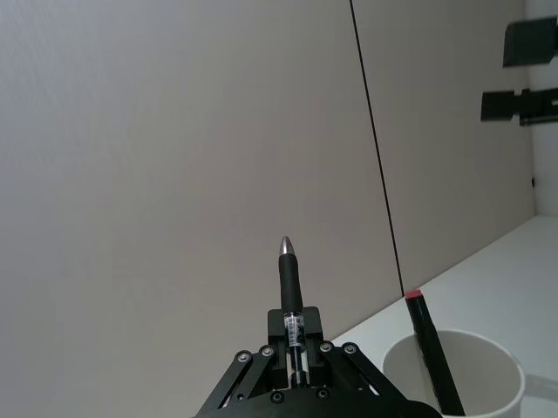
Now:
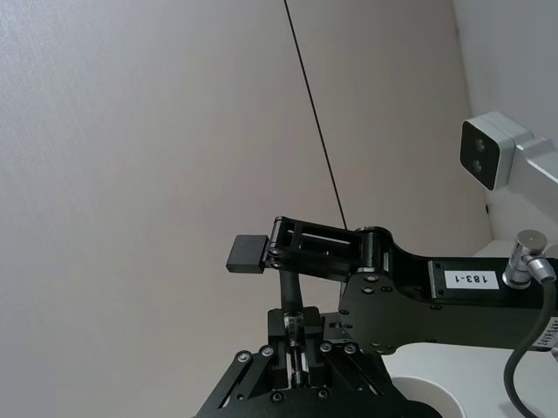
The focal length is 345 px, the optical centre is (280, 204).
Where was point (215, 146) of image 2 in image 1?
[256, 86]
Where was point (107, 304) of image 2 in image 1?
[142, 238]
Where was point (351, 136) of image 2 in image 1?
[397, 89]
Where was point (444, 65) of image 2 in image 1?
[505, 18]
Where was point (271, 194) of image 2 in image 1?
[310, 142]
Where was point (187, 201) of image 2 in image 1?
[225, 141]
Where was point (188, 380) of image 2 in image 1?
[217, 322]
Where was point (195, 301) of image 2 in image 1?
[228, 245]
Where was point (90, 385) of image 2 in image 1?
[123, 315]
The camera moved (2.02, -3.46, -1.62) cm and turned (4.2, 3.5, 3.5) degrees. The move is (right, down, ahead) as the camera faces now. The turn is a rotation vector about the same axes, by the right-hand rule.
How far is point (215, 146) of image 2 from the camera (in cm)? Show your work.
Same point in image 1: (256, 86)
Lens distortion: small
With the camera's turn undone = (256, 86) rotated by (-4.2, -3.5, -3.5) degrees = (229, 115)
Disparity in y = 115 − 146 = -31 px
Pixels from centre = 115 − 204 = -89 px
Depth = (focal length × move down − pixels from centre × move ahead) / disparity = (345 × (-3.46) − (-89) × (-1.62)) / (-31) = (-1193.7 − 144.18) / (-31) = -1337.88 / (-31) = 43.2 cm
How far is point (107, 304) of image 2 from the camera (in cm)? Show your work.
Same point in image 1: (142, 238)
Lens distortion: small
With the camera's turn undone = (142, 238) rotated by (-4.2, -3.5, -3.5) degrees = (118, 274)
Disparity in y = 274 − 304 = -30 px
Pixels from centre = 274 − 204 = 70 px
Depth = (focal length × move down − pixels from centre × move ahead) / disparity = (345 × (-3.46) − 70 × (-1.62)) / (-30) = (-1193.7 − (-113.4)) / (-30) = -1080.3 / (-30) = 36.0 cm
